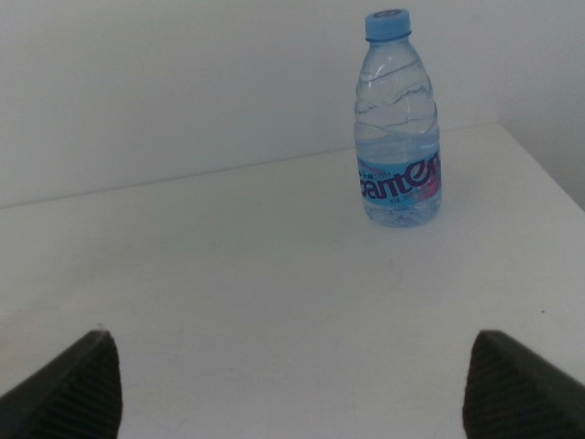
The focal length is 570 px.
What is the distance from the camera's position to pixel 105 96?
23.06 inches

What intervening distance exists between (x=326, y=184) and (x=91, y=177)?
0.267 metres

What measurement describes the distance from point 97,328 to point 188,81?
0.281 metres

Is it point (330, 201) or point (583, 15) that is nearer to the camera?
point (330, 201)

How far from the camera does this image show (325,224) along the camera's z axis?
1.637 feet

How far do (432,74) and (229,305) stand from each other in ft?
1.099

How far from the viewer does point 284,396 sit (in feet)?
1.089

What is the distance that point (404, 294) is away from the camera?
1.309 feet

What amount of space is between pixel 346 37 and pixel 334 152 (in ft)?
0.402

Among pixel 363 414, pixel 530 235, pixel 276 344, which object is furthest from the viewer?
pixel 530 235

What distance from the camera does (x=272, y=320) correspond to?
394mm

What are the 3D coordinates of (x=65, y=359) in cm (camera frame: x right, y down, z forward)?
(-4.0, 2.5, 9.8)

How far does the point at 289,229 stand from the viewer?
0.501 m

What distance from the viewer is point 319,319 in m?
0.388

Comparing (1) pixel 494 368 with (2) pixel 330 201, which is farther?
(2) pixel 330 201

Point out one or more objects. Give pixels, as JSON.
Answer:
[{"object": "water bottle", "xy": [399, 120]}]

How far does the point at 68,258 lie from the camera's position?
0.514m

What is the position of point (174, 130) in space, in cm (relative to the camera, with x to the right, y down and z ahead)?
(-12.6, -9.5, 60.8)
